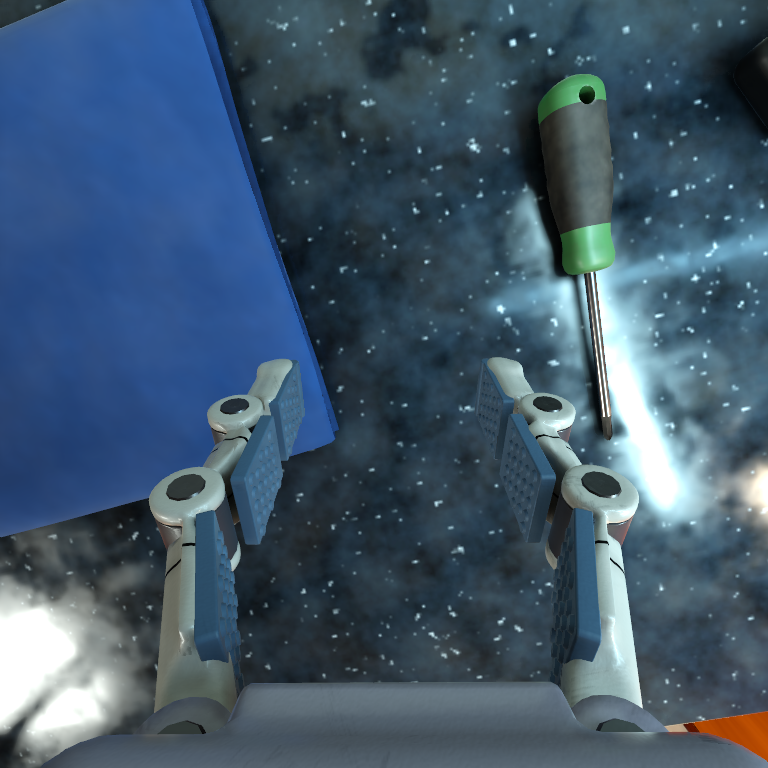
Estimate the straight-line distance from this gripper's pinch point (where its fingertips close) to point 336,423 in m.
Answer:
0.145

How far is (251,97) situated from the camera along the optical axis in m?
0.263

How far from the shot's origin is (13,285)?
26.9cm

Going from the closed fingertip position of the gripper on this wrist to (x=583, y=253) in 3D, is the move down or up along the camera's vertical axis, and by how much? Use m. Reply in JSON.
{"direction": "up", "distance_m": 0.081}

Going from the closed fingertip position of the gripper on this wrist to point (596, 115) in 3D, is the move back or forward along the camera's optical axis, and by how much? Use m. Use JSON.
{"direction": "forward", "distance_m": 0.085}

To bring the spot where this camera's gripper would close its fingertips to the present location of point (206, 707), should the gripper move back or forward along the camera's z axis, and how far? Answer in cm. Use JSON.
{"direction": "back", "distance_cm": 8.3}

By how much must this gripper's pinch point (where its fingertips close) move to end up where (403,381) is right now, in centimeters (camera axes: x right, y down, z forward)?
(1.0, -1.0, 13.6)

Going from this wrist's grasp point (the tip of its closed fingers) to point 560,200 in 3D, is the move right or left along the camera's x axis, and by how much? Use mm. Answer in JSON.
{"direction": "right", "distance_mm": 96}

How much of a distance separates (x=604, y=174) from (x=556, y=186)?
0.078 feet

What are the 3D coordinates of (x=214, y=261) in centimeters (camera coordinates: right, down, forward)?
(-10.0, -7.3, 25.5)

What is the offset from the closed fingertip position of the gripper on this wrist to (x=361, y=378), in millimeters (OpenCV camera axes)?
(-17, -12, 138)

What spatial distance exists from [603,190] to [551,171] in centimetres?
3.0

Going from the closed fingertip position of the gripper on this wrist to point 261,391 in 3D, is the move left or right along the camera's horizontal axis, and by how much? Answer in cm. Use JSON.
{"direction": "left", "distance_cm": 3.8}

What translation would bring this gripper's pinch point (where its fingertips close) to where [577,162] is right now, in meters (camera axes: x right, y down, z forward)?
(0.100, -0.125, 0.088)

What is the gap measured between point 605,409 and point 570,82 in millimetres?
179

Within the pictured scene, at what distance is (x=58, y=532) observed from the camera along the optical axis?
30.3cm

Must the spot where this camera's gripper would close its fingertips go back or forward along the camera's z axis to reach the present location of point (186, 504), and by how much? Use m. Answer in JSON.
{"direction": "back", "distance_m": 0.052}

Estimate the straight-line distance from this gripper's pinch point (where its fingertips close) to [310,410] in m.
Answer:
0.127

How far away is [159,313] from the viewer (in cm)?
26.3

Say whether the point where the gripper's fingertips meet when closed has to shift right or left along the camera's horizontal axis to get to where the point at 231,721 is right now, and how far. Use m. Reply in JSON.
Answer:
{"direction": "left", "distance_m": 0.019}
